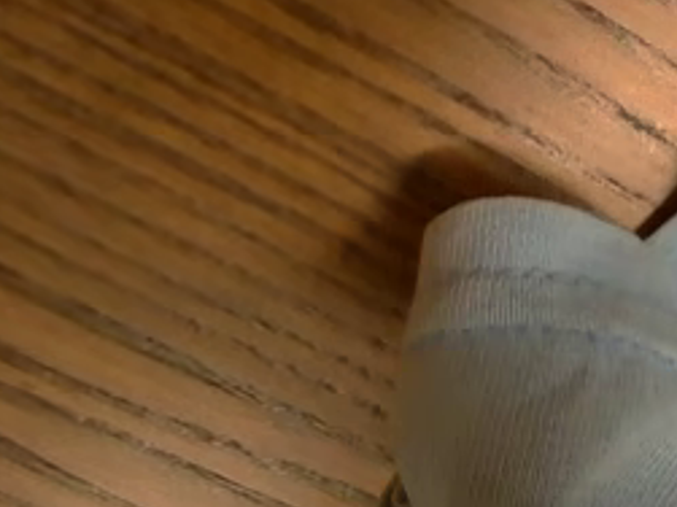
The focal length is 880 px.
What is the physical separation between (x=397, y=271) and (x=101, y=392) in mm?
45

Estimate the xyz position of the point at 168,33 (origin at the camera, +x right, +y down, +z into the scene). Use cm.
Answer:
(-2.0, -2.7, 11.6)

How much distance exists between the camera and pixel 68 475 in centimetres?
13.3

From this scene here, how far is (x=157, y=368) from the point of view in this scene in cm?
12.8

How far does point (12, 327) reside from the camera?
12.8cm

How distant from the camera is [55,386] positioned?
130 mm

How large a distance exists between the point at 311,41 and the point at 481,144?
0.083 feet

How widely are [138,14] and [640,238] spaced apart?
0.071 m

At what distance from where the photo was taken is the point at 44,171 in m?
0.122

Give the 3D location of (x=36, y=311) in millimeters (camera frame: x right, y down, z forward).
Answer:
(-39, 8, 127)

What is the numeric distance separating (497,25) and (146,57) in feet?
0.145

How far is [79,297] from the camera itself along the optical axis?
0.126m

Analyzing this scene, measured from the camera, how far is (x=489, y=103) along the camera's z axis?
114 mm

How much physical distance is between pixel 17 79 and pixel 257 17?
1.22 inches

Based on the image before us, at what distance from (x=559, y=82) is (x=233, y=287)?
52 mm

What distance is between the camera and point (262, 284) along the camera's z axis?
12.3cm

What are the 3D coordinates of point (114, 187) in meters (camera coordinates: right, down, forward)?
(-0.028, -0.008, 0.122)

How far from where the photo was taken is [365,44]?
0.373 ft
